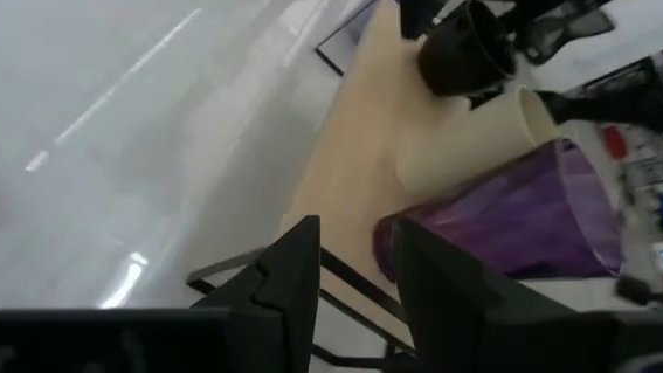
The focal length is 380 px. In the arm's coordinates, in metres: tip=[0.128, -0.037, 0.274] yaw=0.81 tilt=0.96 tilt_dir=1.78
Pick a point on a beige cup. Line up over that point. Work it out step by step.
Beige cup: at (480, 140)
Going straight down, the gripper lands at: (120, 292)
Gap right in the image ≈ 0.194 m
Gap up in the image ≈ 0.113 m
Image right, in the arm's axes = (cos(yaw), sin(yaw)) = (cos(0.81), sin(0.81)) = (0.689, 0.724)
Image up, in the arm's axes = (-sin(yaw), cos(yaw)) = (-0.724, 0.689)
Move = gap right × image right + gap up × image up = 0.194 × (0.689, 0.724) + 0.113 × (-0.724, 0.689) = (0.052, 0.218) m
Target = tip + move = (0.128, -0.037) + (0.052, 0.218) = (0.180, 0.181) m
Distance to move = √(0.052² + 0.218²) = 0.224 m
Lined up before the move (within 0.02 m)? 0.224 ≥ 0.02, so no
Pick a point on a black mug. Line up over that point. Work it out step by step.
Black mug: at (480, 64)
Going straight down, the gripper lands at: (120, 292)
Gap right in the image ≈ 0.265 m
Gap up in the image ≈ 0.236 m
Image right, in the arm's axes = (cos(yaw), sin(yaw)) = (cos(0.81), sin(0.81)) = (0.689, 0.724)
Image up, in the arm's axes = (-sin(yaw), cos(yaw)) = (-0.724, 0.689)
Move = gap right × image right + gap up × image up = 0.265 × (0.689, 0.724) + 0.236 × (-0.724, 0.689) = (0.012, 0.354) m
Target = tip + move = (0.128, -0.037) + (0.012, 0.354) = (0.140, 0.317) m
Distance to move = √(0.012² + 0.354²) = 0.354 m
Lined up before the move (within 0.02 m)? 0.354 ≥ 0.02, so no
